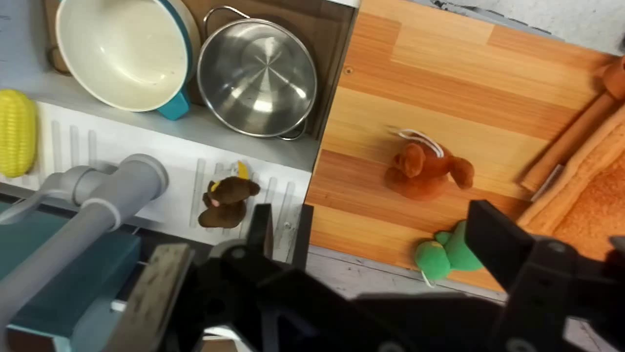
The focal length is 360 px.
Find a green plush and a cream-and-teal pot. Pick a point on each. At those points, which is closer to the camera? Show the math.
Green plush: pixel (449, 257), depth ~ 34.7 cm
Cream-and-teal pot: pixel (126, 54), depth ~ 39.6 cm
Compare the depths: 34.7 < 39.6
Answer: green plush
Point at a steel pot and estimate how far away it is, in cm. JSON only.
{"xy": [259, 77], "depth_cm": 38.9}
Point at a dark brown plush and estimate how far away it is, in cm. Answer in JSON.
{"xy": [226, 201], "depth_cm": 32.0}
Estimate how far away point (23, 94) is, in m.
0.33
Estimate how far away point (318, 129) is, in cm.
40.2
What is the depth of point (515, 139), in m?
0.31
